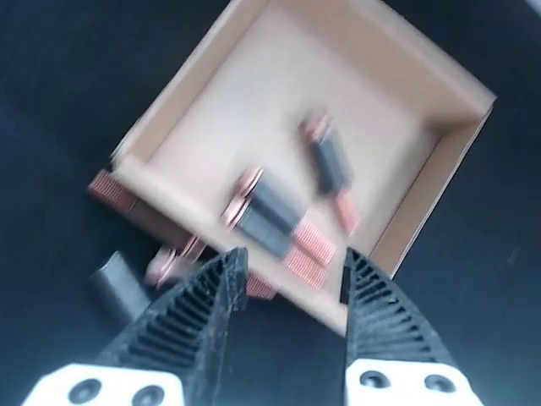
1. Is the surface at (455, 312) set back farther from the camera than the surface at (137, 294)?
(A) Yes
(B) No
A
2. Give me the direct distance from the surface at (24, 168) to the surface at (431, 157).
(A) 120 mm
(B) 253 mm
B
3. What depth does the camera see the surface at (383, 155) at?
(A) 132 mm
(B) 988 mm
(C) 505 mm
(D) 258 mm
D
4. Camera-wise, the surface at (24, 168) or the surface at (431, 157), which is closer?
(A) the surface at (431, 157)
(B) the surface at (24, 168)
B
